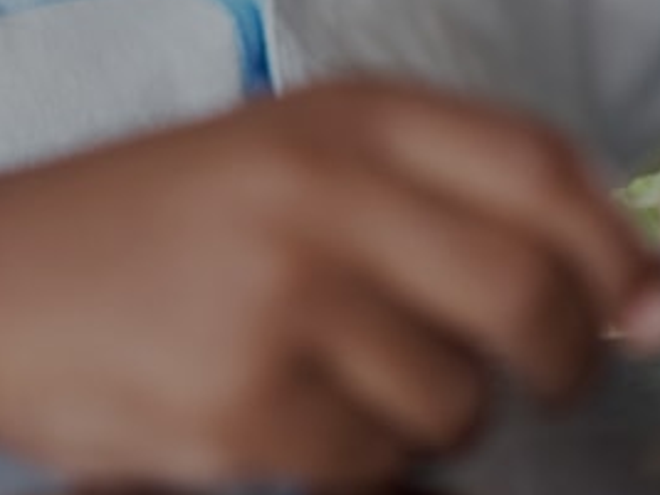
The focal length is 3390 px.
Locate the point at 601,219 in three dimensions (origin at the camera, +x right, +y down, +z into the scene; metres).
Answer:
(0.05, -0.01, 0.65)

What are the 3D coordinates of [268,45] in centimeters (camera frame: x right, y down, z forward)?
(-2, -8, 127)

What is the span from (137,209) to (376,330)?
52 mm

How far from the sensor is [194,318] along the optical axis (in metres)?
0.65

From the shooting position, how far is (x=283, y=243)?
64cm

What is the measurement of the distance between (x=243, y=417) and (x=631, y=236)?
8cm

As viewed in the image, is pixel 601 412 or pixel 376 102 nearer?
pixel 376 102

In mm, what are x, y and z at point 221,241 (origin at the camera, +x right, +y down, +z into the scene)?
(-20, -1, 640)

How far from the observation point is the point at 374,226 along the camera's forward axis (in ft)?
2.10

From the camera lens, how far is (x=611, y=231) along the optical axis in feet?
2.12

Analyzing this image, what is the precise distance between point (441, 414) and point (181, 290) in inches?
2.3

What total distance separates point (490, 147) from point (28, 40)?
1.92 feet

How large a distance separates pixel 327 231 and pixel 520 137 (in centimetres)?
4

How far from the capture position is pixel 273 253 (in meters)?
0.64

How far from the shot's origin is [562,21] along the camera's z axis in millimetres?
1547

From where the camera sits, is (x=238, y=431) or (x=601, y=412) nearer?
(x=238, y=431)

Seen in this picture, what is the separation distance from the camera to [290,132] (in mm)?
647

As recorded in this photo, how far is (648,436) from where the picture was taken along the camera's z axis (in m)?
0.74

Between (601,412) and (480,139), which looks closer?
(480,139)

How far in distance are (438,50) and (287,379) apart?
76 centimetres

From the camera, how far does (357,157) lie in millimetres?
647
